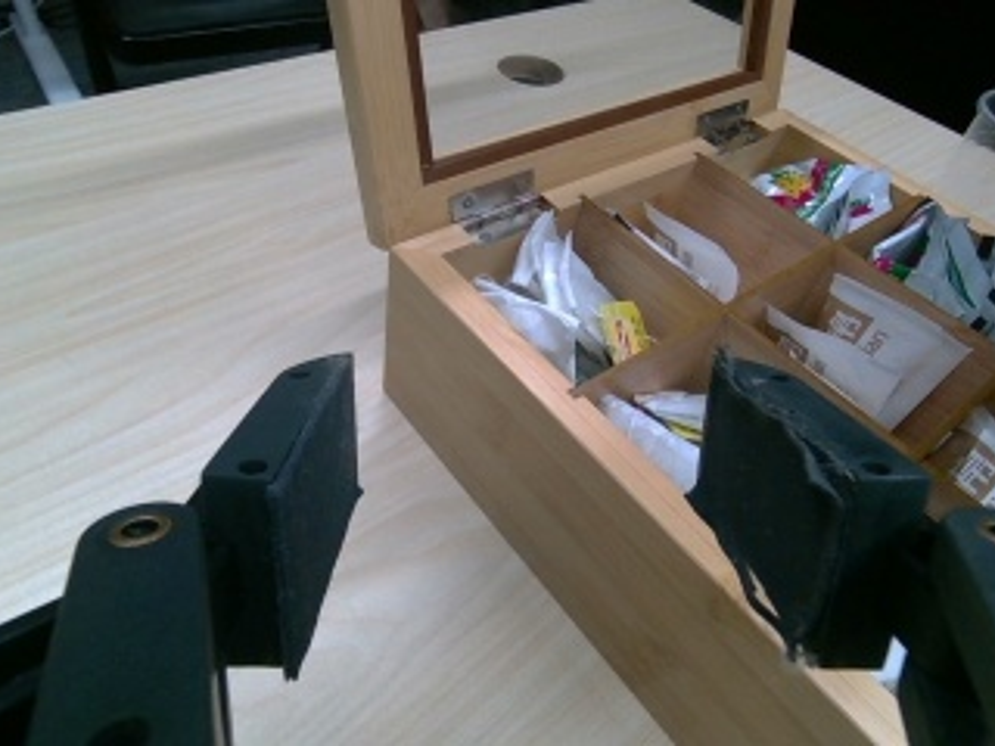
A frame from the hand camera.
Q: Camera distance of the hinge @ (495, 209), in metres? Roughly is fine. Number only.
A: 0.24
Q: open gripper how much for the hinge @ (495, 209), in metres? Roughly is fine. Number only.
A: 0.02
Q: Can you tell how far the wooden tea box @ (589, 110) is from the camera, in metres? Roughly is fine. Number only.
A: 0.26
